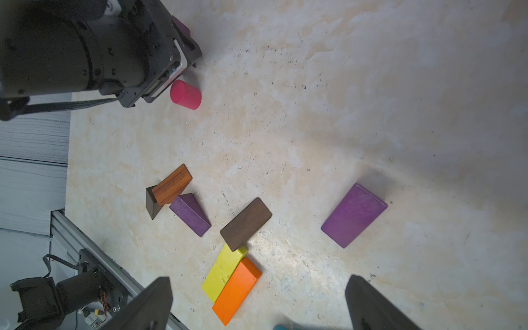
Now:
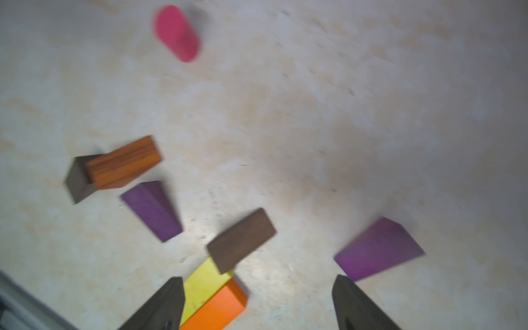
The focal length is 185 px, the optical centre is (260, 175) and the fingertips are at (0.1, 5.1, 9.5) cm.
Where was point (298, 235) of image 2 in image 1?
[289, 214]
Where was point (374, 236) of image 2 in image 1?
[350, 202]
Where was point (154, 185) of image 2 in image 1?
[190, 196]
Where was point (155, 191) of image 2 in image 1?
[190, 200]
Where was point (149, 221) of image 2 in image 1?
[188, 222]
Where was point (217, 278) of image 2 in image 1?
[234, 256]
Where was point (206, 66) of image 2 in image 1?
[206, 107]
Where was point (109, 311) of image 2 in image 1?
[178, 292]
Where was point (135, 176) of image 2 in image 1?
[178, 193]
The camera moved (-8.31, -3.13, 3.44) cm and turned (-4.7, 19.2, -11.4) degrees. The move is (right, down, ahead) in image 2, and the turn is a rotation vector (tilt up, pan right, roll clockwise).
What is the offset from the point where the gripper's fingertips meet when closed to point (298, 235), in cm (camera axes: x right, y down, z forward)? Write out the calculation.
In image 1: (289, 214)
Lens distortion: small
With the camera's turn undone = (289, 214) rotated by (4.7, -19.2, 11.4) degrees = (220, 197)
Shift in x = 220 − 298 = -78 px
Pixels from centre = 220 − 260 = -40 px
Depth = (focal length × move right − pixels from centre × move ahead) / shift = (185 × (-8.31) − (-40) × 3.44) / (-78) = (-1537.35 − (-137.6)) / (-78) = -1399.75 / (-78) = 17.9 cm
Right of the camera ≈ 3.7 cm
Down from the camera ≈ 5.4 cm
Offset = (right, down, depth) − fingertips = (3.7, 5.4, 17.9) − (0.1, 5.1, 9.5) = (3.6, 0.3, 8.4) cm
If I closed now, would that point be between the fingertips? no
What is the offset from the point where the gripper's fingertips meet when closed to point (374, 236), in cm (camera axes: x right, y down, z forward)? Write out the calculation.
In image 1: (350, 202)
Lens distortion: small
With the camera's turn undone = (350, 202) rotated by (4.7, -19.2, 11.4) degrees = (277, 195)
Shift in x = 277 − 374 = -97 px
Pixels from centre = 277 − 260 = 17 px
Depth = (focal length × move right − pixels from centre × move ahead) / shift = (185 × (-8.31) − 17 × 3.44) / (-97) = (-1537.35 − 58.48) / (-97) = -1595.83 / (-97) = 16.5 cm
Right of the camera ≈ 10.2 cm
Down from the camera ≈ 5.1 cm
Offset = (right, down, depth) − fingertips = (10.2, 5.1, 16.5) − (0.1, 5.1, 9.5) = (10.1, 0.0, 7.0) cm
If I closed now, would that point be between the fingertips? no
